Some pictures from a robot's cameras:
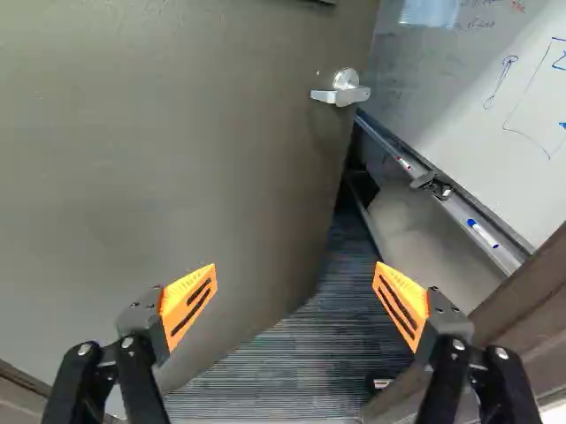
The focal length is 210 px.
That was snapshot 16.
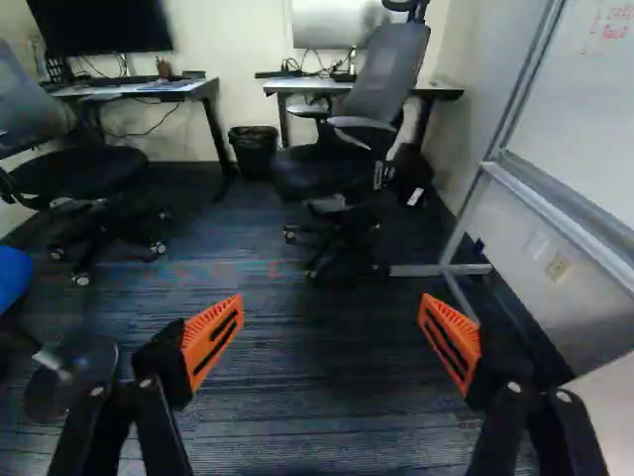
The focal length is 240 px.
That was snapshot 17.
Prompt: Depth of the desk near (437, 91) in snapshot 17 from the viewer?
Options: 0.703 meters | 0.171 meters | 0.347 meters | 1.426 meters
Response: 1.426 meters

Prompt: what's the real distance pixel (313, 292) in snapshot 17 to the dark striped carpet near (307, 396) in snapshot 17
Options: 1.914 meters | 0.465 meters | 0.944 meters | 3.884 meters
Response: 0.465 meters

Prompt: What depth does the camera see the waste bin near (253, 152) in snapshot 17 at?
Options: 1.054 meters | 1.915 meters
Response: 1.915 meters

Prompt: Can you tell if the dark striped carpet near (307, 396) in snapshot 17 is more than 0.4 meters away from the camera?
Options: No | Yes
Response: Yes

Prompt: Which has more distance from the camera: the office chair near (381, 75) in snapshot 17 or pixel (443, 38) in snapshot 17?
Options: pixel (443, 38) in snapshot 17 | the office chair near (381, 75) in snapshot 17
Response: pixel (443, 38) in snapshot 17

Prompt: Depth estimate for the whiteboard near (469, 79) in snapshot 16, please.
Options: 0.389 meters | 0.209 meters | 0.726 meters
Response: 0.726 meters

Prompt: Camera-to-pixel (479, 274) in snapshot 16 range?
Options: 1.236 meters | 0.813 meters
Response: 0.813 meters

